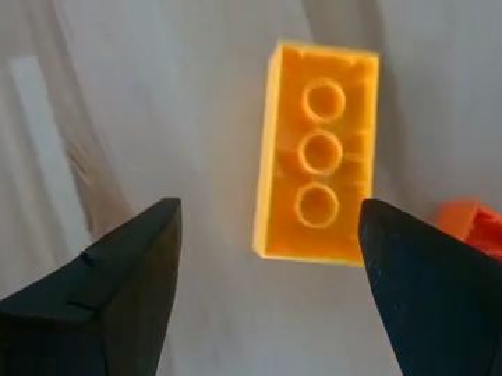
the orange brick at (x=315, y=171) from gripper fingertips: 27 mm
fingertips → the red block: 67 mm
